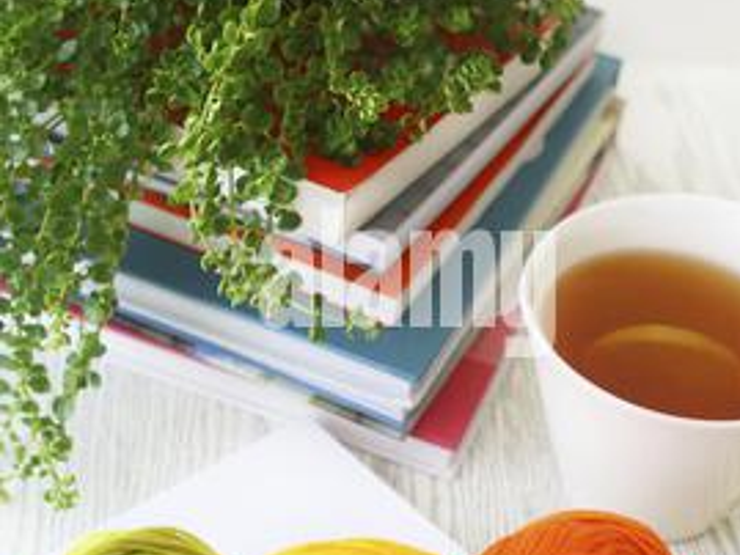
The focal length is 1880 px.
From the camera, how far is the book with red cover at (419, 160)? Round it. Answer in a sentence.
Answer:
The estimated depth of the book with red cover at (419, 160) from the camera is 26 inches.
Next, the distance between the book with red cover at (419, 160) and the amber colored tea at (680, 336). Round it. Answer in a sentence.
Answer:
distance from the book with red cover at (419, 160) to the amber colored tea at (680, 336) is roughly 4 inches
